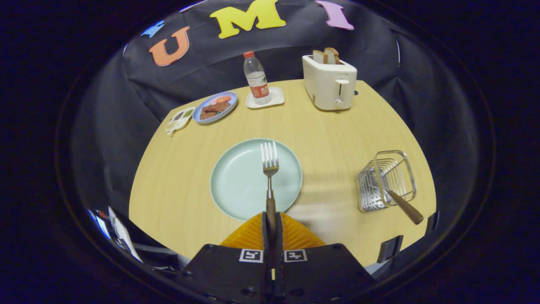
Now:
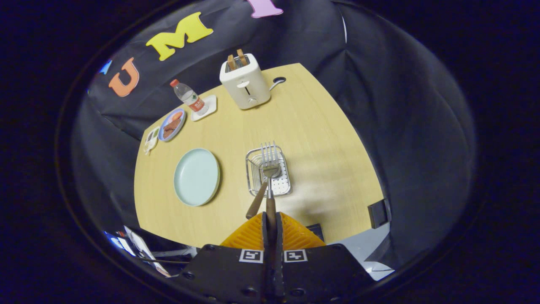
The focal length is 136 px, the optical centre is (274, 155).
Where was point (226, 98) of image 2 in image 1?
[297, 93]
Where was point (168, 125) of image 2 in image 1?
[211, 106]
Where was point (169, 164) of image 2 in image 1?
[202, 151]
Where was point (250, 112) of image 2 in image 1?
[330, 115]
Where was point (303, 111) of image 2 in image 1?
[381, 126]
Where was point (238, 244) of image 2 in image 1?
on the gripper
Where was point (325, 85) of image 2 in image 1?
hidden
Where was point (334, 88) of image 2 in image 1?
hidden
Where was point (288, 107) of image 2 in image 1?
[368, 119]
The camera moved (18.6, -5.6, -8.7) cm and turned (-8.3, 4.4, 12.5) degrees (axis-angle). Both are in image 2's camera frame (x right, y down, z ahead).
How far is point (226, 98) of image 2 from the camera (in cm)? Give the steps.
Match in image 1: (297, 93)
Lens distortion: too large to triangulate
Depth ≈ 52.0 cm
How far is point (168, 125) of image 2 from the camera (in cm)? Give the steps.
Match in image 1: (211, 106)
Lens distortion: too large to triangulate
Depth ≈ 50.6 cm
